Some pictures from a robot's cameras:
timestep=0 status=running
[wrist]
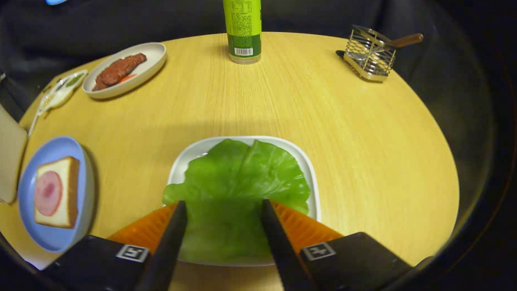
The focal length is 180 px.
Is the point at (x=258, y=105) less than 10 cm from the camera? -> nope
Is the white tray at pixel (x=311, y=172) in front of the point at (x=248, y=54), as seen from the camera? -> yep
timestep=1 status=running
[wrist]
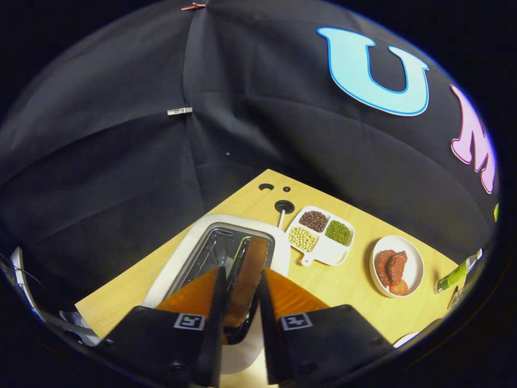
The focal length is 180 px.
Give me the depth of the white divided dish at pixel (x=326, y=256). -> 33.4 cm
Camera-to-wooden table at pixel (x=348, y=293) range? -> 26.8 cm
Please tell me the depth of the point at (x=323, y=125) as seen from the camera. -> 45.5 cm
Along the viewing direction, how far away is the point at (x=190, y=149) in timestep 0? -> 17.5 cm
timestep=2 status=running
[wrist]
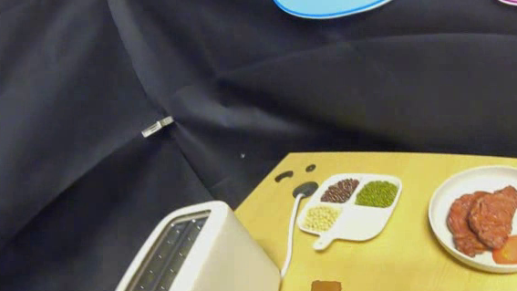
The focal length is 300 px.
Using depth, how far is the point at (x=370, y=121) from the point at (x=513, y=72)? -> 31.9 cm
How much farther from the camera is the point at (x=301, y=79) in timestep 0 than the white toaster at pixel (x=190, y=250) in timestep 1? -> 9.6 cm
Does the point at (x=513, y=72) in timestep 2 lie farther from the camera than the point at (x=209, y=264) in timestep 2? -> yep
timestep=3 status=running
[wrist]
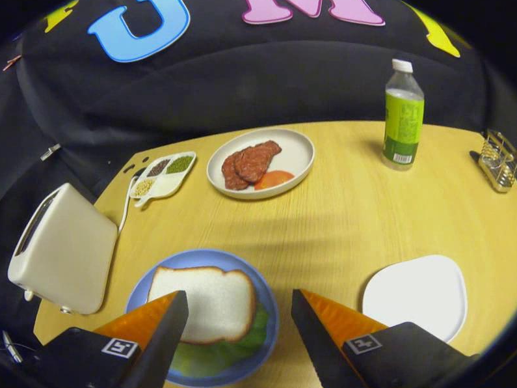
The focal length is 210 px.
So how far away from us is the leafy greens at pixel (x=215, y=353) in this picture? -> 15.4 cm
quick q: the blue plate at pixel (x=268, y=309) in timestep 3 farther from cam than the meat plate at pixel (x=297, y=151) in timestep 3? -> nope
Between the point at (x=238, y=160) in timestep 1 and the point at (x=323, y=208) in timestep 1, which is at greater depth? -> the point at (x=238, y=160) in timestep 1
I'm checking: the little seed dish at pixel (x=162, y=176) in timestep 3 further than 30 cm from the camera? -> yep
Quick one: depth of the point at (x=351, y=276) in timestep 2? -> 33.3 cm
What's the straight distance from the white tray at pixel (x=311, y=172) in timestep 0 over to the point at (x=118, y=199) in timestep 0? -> 20.1 cm
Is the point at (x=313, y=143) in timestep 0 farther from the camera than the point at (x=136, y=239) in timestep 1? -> nope
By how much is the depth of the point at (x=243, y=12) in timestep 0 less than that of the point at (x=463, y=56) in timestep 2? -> 21.2 cm
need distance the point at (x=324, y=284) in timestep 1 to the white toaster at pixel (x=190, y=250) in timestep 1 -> 27.5 cm
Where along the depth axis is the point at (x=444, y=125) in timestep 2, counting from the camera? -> 49.6 cm
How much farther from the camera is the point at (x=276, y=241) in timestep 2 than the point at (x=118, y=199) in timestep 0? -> 32.5 cm
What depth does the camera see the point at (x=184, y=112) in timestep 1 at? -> 58.1 cm
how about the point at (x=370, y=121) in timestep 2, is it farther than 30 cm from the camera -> yep
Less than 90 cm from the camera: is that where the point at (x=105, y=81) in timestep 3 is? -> yep
